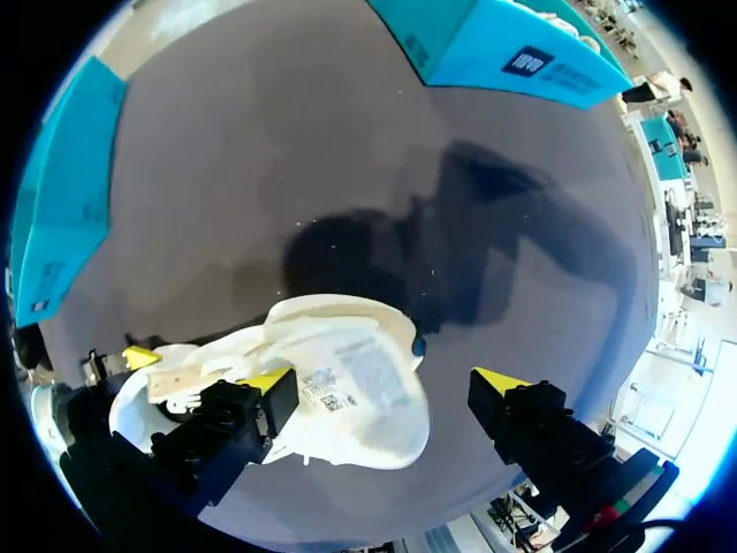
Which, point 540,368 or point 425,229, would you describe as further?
point 540,368

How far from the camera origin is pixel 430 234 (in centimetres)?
21.1

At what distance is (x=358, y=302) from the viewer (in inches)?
6.92

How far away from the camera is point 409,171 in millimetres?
201

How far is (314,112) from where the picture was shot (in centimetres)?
17.9

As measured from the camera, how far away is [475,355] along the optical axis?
233mm

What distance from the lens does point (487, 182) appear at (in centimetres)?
21.6

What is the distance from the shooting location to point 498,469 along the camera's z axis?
0.881 ft

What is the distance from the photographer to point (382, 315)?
6.44 inches

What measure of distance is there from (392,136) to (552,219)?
210 millimetres

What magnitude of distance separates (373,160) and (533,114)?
0.244 m

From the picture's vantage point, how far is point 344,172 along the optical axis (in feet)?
0.628

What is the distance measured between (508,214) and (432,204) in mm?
88

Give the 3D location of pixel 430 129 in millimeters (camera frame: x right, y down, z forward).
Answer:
(44, -150, 200)

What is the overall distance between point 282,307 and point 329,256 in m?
0.057

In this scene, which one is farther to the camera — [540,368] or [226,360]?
[540,368]

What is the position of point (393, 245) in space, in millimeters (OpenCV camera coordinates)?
(7, -32, 206)

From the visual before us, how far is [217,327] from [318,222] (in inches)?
5.36

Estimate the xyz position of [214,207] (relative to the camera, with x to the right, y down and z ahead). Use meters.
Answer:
(-0.154, -0.068, 0.172)

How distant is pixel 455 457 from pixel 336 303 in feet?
0.845

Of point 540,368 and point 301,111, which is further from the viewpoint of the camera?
point 540,368
